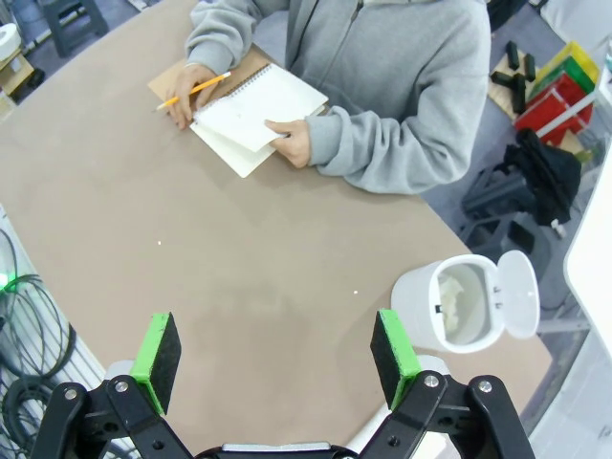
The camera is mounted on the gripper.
[INFO] point (391,267) camera distance: 57 cm
[INFO] point (573,418) depth: 123 cm
[INFO] distance camera to the bin at (426,287): 44 cm
[INFO] est. distance the bin at (426,287) to point (391,267): 13 cm
[INFO] point (545,312) camera distance: 163 cm
[INFO] depth to point (466,27): 42 cm
